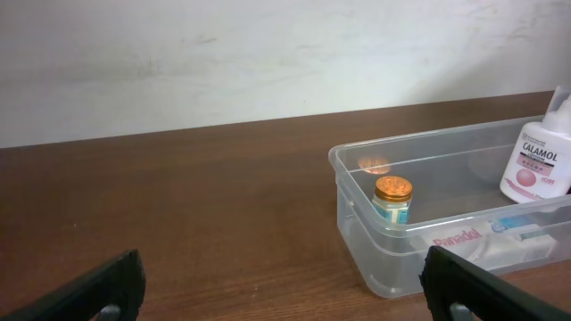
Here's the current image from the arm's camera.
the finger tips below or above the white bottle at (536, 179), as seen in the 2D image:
below
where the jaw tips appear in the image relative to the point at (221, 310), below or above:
above
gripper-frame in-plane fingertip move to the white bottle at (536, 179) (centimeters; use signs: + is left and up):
[-29, -9]
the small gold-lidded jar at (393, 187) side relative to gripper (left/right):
right
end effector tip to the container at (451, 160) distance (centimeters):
33
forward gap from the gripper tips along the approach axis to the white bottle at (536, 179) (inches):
9
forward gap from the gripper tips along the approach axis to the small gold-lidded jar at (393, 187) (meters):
0.20
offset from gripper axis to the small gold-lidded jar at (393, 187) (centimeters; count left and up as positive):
[-12, -9]
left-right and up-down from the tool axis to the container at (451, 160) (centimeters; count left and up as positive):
[-20, -8]
